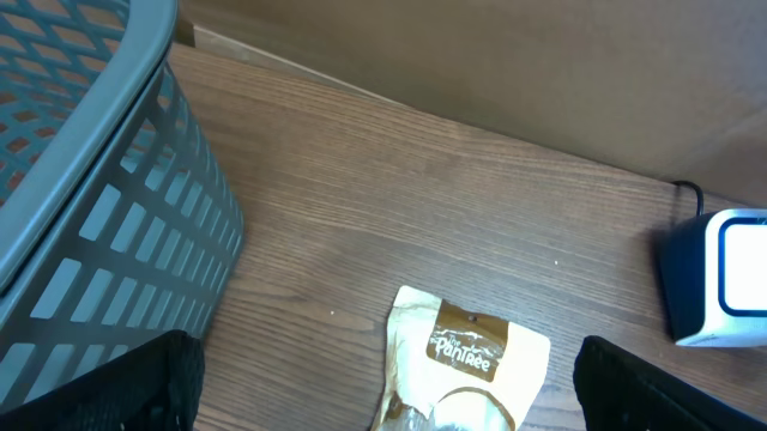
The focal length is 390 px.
Operator: left or right of the gripper, the brown snack bag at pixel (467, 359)?
Robot: right
Operator: How far does the arm still need to advance before the fingertips are even with the brown snack bag? (Unit: inches)
Robot: 7.5
Operator: Which way, up or down in the wrist camera picture, should the jaws move so they point straight at the brown snack bag?
Robot: down
